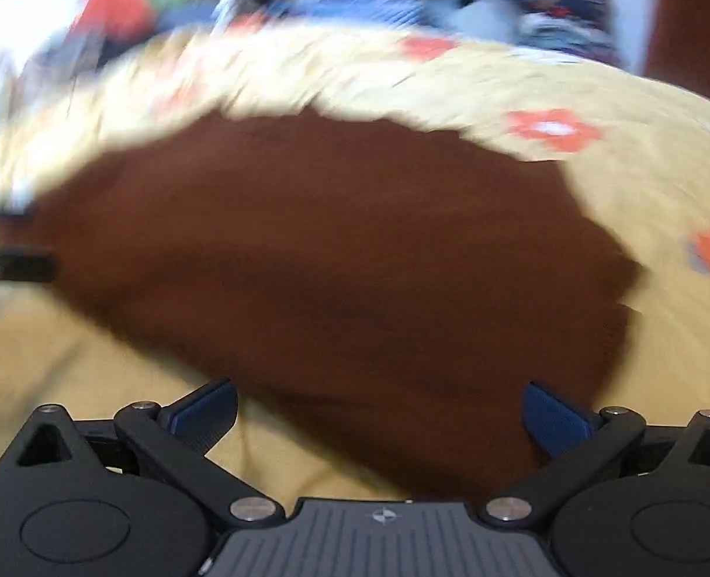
**Question:** Is it the spot at pixel column 586, row 573 or the spot at pixel column 626, row 428 that's closer to the camera? Answer in a sentence.
**Answer:** In this photo, of the spot at pixel column 586, row 573 and the spot at pixel column 626, row 428, the one closer to the camera is the spot at pixel column 586, row 573.

**Question:** What is the distance between the camera and the spot at pixel column 683, row 23? Answer in a sentence.
**Answer:** The camera sees the spot at pixel column 683, row 23 at a depth of 1453 millimetres.

**Question:** Okay, how far behind the spot at pixel column 344, row 509 does the spot at pixel column 664, row 146 sit? Answer in a sentence.
**Answer:** Taking the spot at pixel column 344, row 509 as the reference, the spot at pixel column 664, row 146 is farther away by 289 millimetres.

**Question:** Quick sanity check: the spot at pixel column 689, row 401 more than 300 millimetres out from the camera? Answer yes or no.
**Answer:** No.

**Question:** Estimate the distance between the camera and the spot at pixel column 529, row 354. Answer in a sentence.
**Answer:** The range from the camera to the spot at pixel column 529, row 354 is 185 millimetres.

